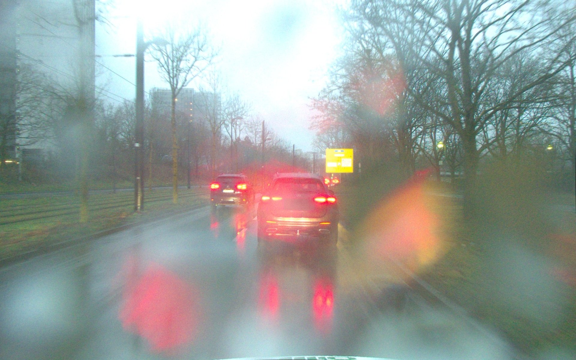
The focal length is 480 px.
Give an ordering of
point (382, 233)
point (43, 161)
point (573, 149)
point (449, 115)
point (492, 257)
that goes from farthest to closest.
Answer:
1. point (43, 161)
2. point (573, 149)
3. point (449, 115)
4. point (382, 233)
5. point (492, 257)

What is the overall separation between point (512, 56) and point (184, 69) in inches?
536

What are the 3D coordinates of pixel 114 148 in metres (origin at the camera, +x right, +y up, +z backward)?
(-24.51, 3.76, -66.49)

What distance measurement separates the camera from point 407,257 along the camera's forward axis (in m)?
8.44

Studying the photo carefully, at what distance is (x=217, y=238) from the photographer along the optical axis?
990cm

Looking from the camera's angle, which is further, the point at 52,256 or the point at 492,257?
the point at 52,256

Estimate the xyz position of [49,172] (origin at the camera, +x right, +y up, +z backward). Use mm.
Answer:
(-26292, 446, -52252)

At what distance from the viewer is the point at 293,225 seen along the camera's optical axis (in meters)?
10.1

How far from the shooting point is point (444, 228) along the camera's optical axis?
1361 cm

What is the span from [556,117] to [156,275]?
31592mm

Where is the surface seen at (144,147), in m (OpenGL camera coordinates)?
(-5.47, 1.05, -17.82)

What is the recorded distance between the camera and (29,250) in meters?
8.77

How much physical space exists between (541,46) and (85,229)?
11.1 metres

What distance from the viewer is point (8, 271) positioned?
7.67 metres

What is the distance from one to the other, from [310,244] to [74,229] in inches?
238

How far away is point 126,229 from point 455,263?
901cm

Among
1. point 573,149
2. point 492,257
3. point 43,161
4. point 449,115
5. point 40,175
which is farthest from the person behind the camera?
point 40,175

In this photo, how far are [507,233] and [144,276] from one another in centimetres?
905

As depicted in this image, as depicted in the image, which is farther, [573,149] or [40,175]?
[40,175]

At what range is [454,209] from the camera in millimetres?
21621

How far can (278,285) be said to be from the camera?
9.71m

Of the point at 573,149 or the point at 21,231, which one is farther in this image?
the point at 573,149

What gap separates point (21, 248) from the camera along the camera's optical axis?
884cm
